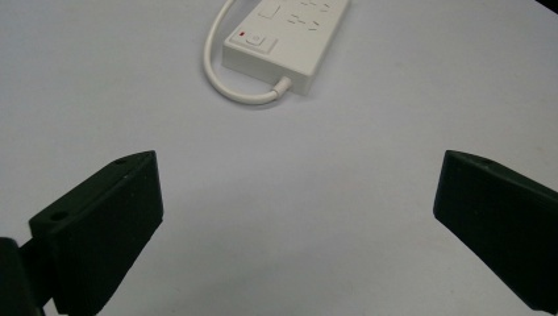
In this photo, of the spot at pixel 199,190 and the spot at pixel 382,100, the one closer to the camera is the spot at pixel 199,190.
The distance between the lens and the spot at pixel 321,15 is 12.2 in.
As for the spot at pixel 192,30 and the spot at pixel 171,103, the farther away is the spot at pixel 192,30.
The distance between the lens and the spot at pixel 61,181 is 7.3 in.
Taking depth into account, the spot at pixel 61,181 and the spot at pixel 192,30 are 7.6 in apart.
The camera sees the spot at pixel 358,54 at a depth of 12.6 in.
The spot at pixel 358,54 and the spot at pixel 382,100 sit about 2.8 in from each other.
